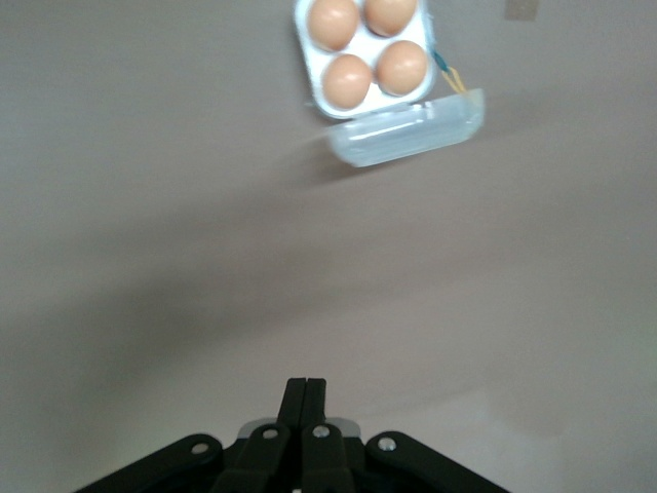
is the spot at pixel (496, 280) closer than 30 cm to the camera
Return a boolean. false
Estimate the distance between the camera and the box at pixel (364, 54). 31.6 cm
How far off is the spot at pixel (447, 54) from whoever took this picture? 35.3 cm
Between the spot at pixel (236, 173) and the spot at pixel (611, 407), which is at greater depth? the spot at pixel (611, 407)
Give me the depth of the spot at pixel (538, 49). 35.8 cm
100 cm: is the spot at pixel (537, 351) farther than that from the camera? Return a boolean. false
